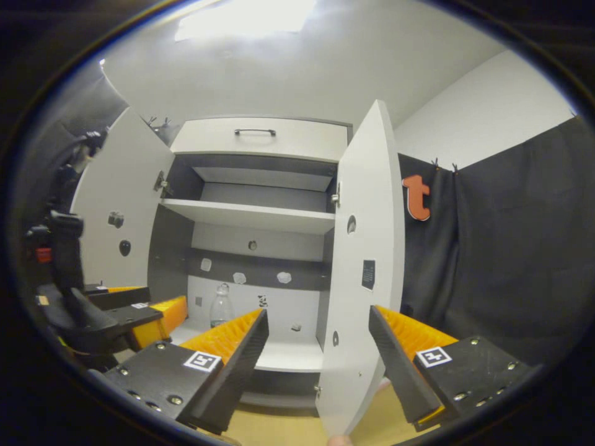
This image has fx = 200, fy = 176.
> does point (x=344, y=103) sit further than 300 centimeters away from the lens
Nope.
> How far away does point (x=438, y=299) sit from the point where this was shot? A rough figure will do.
75 centimeters.
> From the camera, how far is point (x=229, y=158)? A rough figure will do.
50 centimeters.
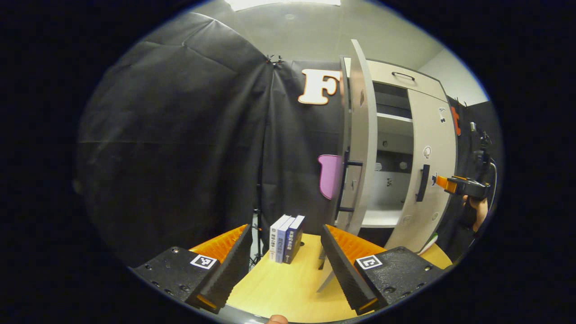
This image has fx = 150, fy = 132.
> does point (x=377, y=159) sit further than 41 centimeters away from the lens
Yep.
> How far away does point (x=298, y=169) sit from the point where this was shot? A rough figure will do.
82 centimeters.
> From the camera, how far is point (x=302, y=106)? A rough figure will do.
78 centimeters.
